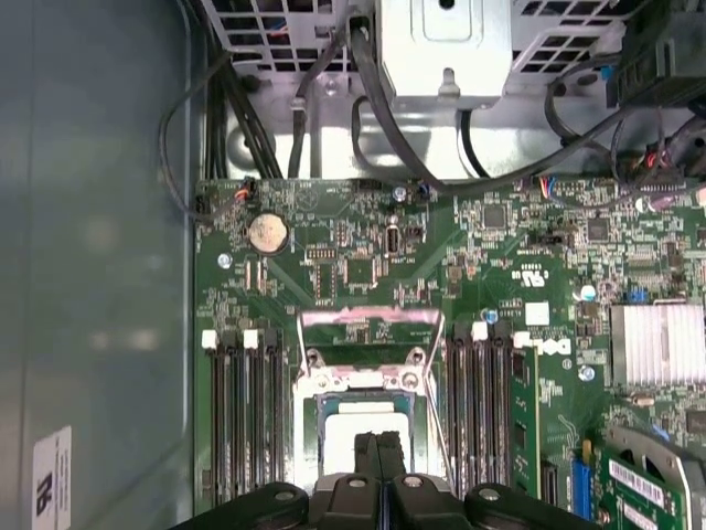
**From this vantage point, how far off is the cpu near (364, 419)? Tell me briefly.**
22.3 cm.

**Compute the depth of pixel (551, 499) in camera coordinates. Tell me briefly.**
Close to 22.2 cm.

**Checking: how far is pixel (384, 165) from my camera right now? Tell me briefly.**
Close to 25.1 cm.

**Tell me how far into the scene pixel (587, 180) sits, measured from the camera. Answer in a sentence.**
That's 24.1 cm.

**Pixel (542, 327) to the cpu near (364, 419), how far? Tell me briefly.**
About 10.7 cm apart.

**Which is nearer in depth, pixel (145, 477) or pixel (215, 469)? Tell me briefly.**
Pixel (145, 477), by the look of it.

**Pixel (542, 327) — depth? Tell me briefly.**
About 23.6 cm.

